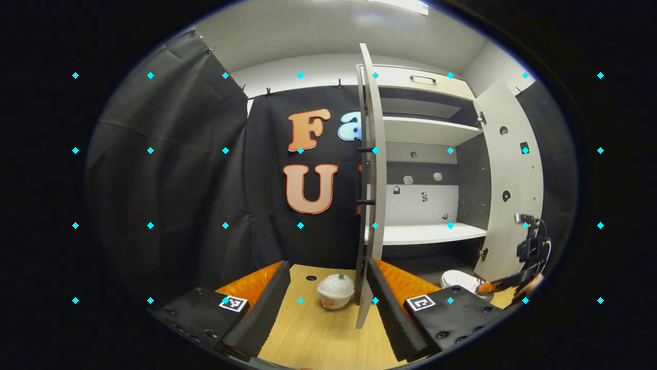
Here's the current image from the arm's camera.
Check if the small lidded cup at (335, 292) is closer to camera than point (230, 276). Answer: Yep
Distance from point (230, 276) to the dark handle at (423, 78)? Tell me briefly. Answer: 1.48 meters or so.
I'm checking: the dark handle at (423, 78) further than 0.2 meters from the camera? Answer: Yep
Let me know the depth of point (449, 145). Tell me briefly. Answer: The camera is 0.67 meters from point (449, 145).
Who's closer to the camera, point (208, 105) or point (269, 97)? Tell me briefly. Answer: The nearer one is point (208, 105).
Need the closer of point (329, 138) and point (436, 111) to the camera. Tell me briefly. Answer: Point (436, 111) is nearer.
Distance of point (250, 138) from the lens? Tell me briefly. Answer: About 1.00 meters from the camera.
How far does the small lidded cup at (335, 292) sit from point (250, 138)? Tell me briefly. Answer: Straight line: 1.12 meters.
